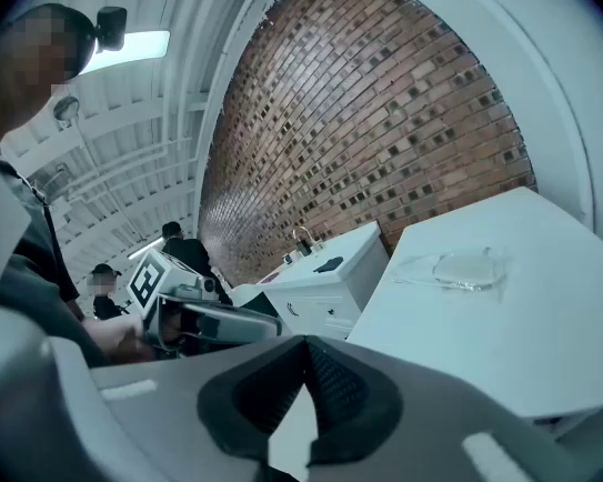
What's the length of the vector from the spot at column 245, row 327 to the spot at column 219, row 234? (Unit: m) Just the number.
3.23
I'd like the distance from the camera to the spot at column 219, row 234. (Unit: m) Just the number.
3.00
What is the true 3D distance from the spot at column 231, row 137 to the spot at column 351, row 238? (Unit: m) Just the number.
1.46
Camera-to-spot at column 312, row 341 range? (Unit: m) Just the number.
0.10
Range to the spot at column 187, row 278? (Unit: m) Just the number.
0.18
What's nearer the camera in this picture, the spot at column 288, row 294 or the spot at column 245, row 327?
spot at column 245, row 327
